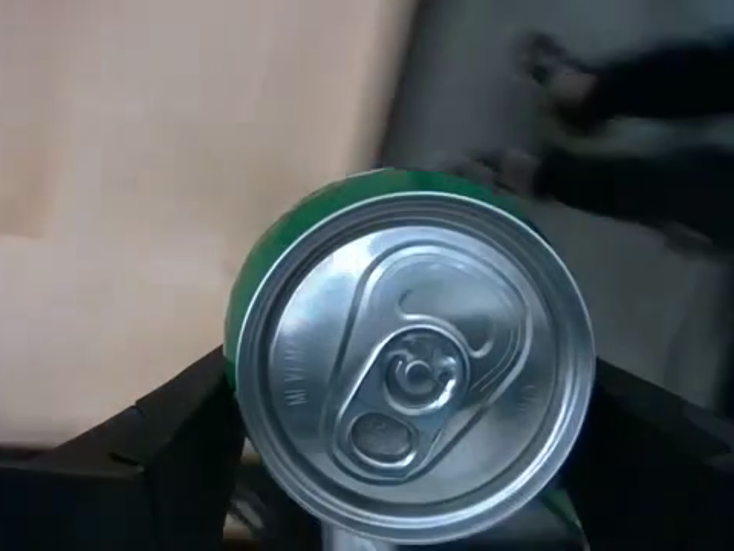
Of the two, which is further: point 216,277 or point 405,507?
point 216,277

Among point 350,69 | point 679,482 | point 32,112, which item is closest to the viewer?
point 679,482

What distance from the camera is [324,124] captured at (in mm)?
238

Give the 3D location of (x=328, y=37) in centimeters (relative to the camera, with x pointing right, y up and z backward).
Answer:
(-1.8, 11.0, -22.9)

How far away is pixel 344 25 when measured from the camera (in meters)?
0.23

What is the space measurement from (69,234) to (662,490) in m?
0.23

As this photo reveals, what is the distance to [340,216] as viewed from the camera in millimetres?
75

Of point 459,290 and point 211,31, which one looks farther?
point 211,31

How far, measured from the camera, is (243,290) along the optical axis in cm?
8.1

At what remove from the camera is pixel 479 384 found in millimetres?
78

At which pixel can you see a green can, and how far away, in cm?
(416,360), 7.7 cm

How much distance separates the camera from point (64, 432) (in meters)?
0.23

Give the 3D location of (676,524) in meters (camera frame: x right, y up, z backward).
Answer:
(0.039, -0.031, -0.063)

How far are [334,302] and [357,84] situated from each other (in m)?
0.19

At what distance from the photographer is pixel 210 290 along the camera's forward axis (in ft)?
0.77

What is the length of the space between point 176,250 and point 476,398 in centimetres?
18.5

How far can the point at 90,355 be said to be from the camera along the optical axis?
225 mm
